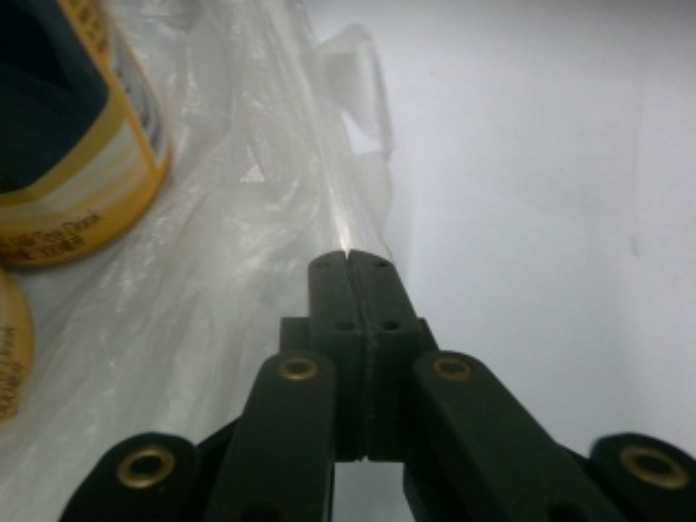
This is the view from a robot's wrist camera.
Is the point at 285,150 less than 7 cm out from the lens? No.
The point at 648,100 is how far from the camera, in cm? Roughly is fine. 16 cm or so.
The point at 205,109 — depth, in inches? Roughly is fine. Close to 5 in.
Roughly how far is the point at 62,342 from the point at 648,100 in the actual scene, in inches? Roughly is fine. Roughly 7 in in a straight line.
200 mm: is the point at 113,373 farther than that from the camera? No.
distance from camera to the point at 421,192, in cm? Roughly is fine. I'd say 13 cm.
